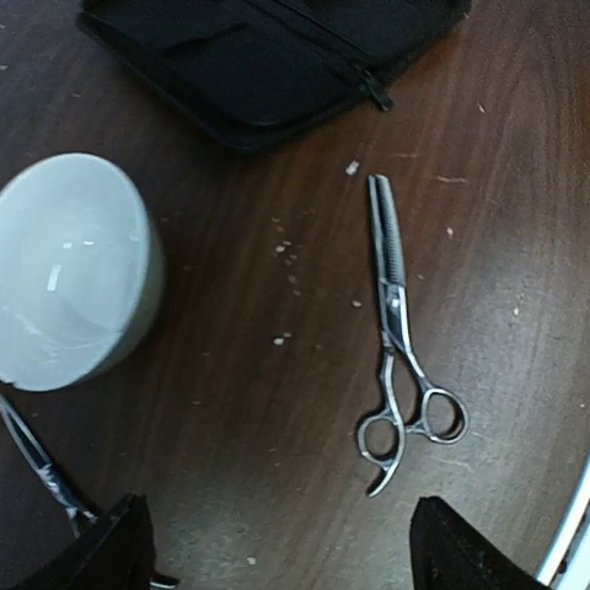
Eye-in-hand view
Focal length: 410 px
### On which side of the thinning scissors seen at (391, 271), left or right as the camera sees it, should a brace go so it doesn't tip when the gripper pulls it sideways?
Left.

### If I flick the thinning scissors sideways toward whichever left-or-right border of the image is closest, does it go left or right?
Right.

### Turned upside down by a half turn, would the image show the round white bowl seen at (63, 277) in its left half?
No.

